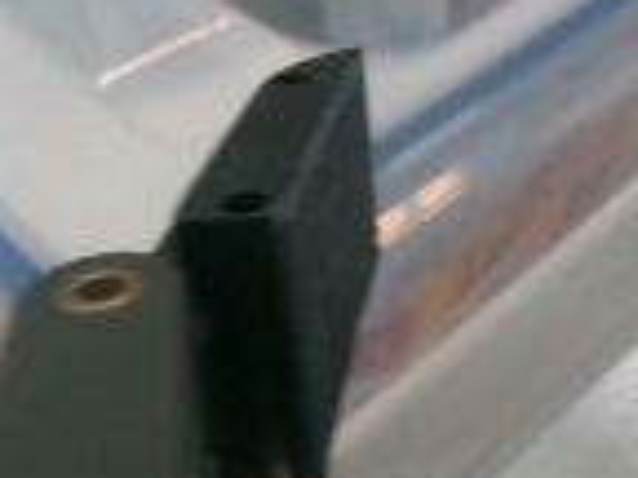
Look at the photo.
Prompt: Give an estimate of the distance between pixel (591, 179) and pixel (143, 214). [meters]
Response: 0.098 m

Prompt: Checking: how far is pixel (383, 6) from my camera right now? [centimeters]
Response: 13.3 cm

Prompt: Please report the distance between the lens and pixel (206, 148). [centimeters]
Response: 13.6 cm

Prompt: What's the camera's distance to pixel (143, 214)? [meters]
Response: 0.128 m

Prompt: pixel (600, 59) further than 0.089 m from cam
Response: Yes

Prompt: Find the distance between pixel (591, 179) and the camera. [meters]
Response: 0.190 m

